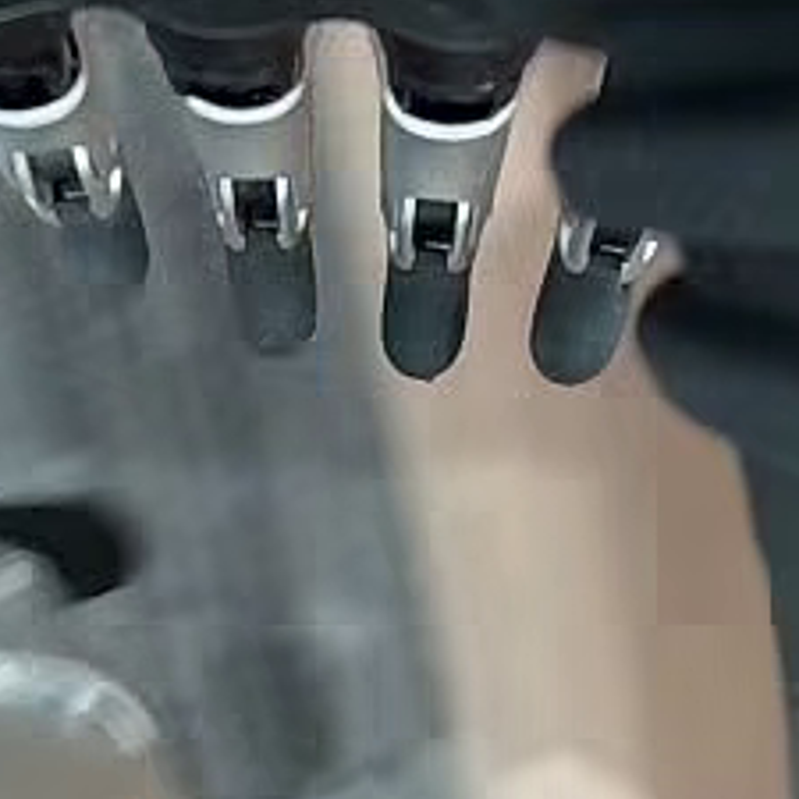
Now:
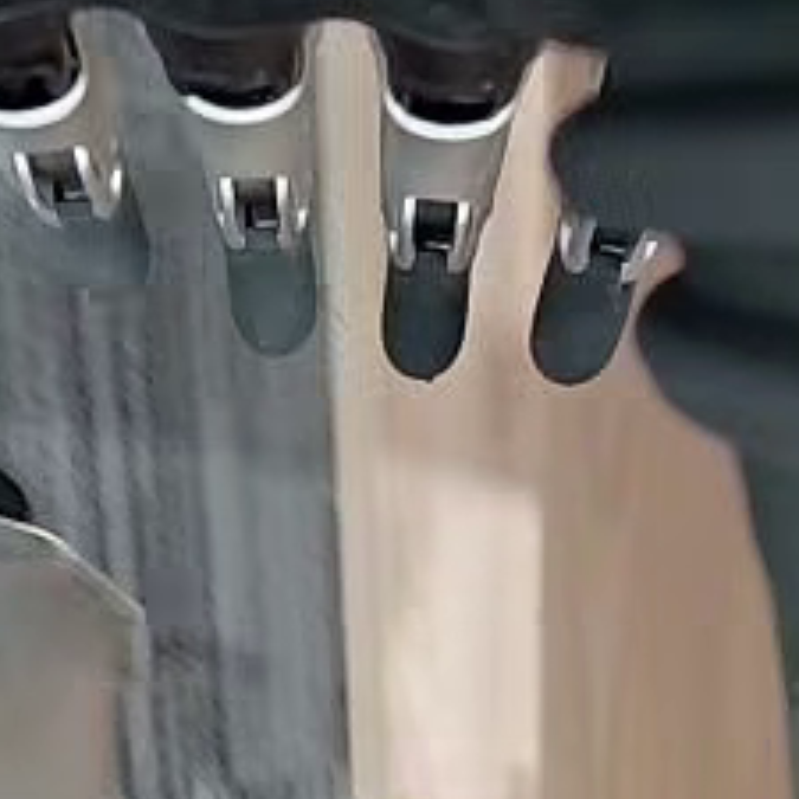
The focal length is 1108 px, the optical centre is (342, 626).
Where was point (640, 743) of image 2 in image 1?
[731, 680]
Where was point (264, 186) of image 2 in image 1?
on the gripper
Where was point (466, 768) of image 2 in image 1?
[566, 723]
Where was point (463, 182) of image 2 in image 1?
on the gripper
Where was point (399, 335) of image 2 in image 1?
on the gripper
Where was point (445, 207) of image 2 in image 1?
on the gripper
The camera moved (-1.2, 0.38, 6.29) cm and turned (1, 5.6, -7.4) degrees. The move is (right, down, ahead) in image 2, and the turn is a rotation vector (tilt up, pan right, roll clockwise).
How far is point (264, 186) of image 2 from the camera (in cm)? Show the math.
In image 1: it moves with the camera, so can't triangulate
Estimated depth ≈ 15.2 cm
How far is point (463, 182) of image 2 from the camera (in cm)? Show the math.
In image 1: it moves with the camera, so can't triangulate
Estimated depth ≈ 14.5 cm
